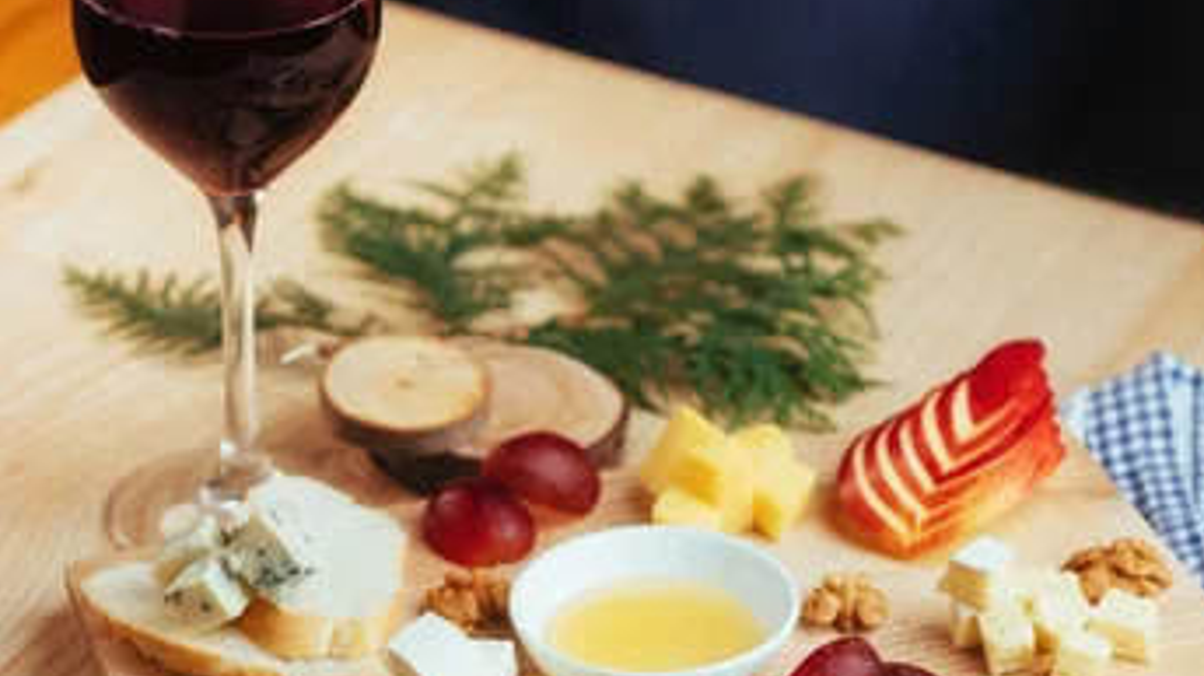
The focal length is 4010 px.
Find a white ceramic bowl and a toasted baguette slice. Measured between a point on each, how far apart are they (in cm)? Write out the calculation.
White ceramic bowl: pixel (652, 562), depth ≈ 102.8 cm
Toasted baguette slice: pixel (239, 656), depth ≈ 98.6 cm
Offset in the image plane ≈ 10.5 cm
Depth offset = 102.8 - 98.6 = 4.2 cm
Straight-line distance = sqrt(offset in the image plane^2 + depth offset^2) = sqrt(10.5^2 + 4.2^2) = 11.3 cm
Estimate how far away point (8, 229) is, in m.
1.231
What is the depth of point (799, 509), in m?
1.065
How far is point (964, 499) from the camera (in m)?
1.057
